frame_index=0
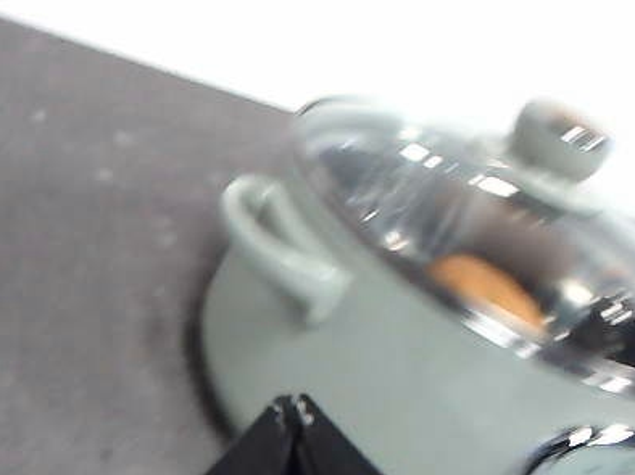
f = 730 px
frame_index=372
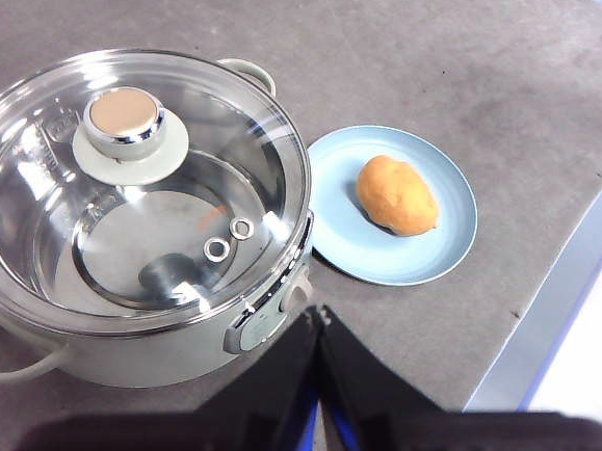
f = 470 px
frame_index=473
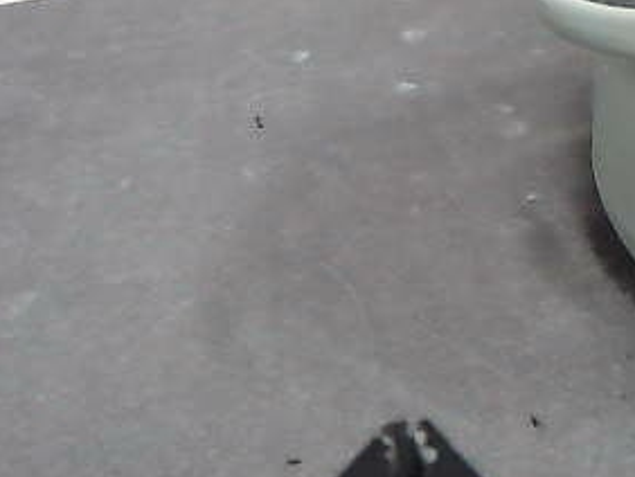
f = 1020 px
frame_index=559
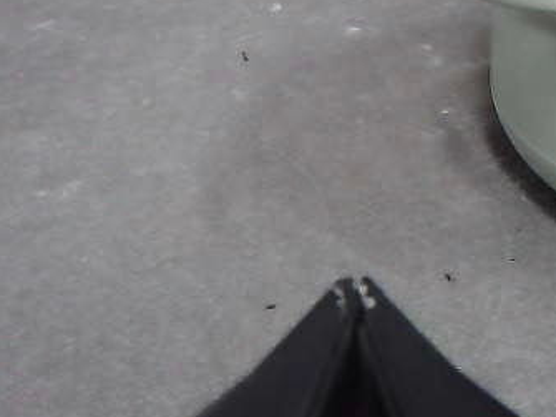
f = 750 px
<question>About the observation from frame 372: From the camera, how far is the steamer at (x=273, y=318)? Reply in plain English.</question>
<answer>The depth is 36.1 cm.</answer>
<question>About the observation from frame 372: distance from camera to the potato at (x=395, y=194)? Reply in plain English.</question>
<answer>It's about 46.2 cm away.</answer>
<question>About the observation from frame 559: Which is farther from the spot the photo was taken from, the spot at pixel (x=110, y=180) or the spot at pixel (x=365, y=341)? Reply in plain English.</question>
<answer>My answer is the spot at pixel (x=110, y=180).</answer>
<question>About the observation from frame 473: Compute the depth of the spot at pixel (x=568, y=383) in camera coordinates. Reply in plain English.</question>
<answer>Around 31.6 cm.</answer>
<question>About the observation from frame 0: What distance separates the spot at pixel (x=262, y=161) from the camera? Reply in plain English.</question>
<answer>It's 67.3 cm away.</answer>
